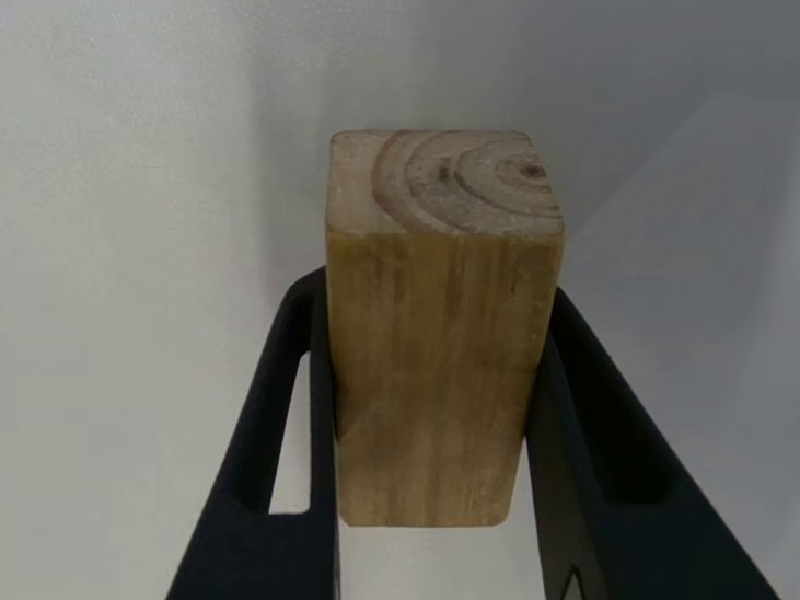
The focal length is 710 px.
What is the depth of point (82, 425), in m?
0.162
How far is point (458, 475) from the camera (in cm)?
11.0
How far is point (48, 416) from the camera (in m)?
0.162
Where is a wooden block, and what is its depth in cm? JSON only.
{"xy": [447, 228], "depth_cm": 8.6}
